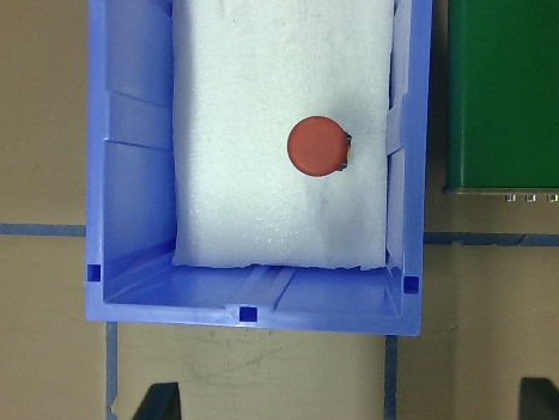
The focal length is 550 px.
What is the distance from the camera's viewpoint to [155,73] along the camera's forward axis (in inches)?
16.06

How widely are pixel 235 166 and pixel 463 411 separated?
10.77 inches

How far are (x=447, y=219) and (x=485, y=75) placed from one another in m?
0.126

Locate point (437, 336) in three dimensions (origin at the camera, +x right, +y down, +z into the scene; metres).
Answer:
(0.130, 0.104, 0.454)

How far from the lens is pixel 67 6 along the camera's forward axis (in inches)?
18.67

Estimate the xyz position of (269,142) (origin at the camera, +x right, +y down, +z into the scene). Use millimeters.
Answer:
(-7, -52, 429)

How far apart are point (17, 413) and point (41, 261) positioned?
0.137 metres

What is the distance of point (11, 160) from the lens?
489 mm

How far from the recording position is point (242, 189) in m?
0.434

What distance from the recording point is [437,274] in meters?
0.451

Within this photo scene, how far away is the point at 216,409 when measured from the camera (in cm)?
48.1

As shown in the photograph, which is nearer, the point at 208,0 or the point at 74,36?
the point at 208,0

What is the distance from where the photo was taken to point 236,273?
0.422 meters

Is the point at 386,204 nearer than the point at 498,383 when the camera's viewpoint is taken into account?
Yes

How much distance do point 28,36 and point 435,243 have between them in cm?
38.6

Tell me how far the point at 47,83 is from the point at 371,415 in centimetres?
39.3

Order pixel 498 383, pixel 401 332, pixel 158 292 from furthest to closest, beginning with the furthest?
pixel 498 383 → pixel 158 292 → pixel 401 332

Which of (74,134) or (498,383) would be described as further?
(74,134)

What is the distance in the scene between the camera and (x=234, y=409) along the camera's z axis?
47.9cm

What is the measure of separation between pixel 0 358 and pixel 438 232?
39.5cm

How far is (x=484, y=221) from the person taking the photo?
0.444 meters

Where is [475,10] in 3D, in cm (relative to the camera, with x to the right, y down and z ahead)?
(13.2, -13.5, 36.6)

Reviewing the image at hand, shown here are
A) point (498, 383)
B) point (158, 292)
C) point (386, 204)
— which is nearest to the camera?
point (158, 292)
